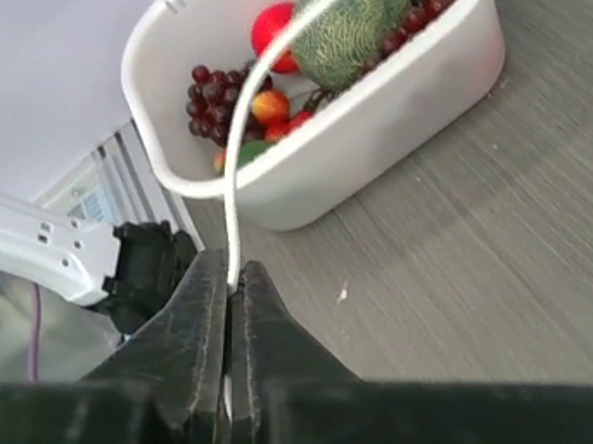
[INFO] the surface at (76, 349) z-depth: 74.9 centimeters
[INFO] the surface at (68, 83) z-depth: 79.6 centimeters
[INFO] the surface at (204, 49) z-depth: 73.1 centimeters
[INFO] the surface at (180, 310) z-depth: 10.7 centimeters
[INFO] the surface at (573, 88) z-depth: 59.9 centimeters
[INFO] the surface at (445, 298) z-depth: 57.5 centimeters
